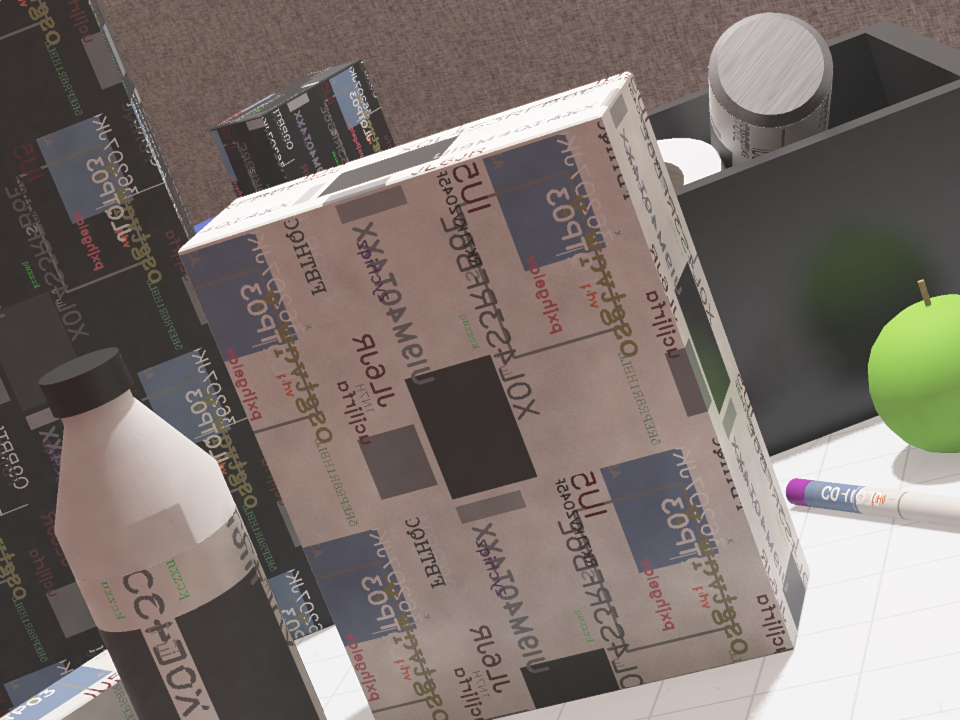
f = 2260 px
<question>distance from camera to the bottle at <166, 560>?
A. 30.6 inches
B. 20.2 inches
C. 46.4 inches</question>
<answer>A. 30.6 inches</answer>
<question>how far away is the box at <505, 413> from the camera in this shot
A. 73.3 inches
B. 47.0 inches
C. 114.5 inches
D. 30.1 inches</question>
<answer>D. 30.1 inches</answer>
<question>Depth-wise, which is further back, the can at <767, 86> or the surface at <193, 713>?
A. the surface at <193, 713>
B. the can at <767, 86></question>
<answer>B. the can at <767, 86></answer>
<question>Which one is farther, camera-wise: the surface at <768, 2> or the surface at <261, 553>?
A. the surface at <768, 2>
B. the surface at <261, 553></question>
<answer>A. the surface at <768, 2></answer>
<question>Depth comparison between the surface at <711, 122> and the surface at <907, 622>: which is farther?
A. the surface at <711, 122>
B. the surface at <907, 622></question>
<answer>A. the surface at <711, 122></answer>
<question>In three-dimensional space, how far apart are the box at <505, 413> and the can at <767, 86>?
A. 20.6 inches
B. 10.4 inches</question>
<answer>B. 10.4 inches</answer>
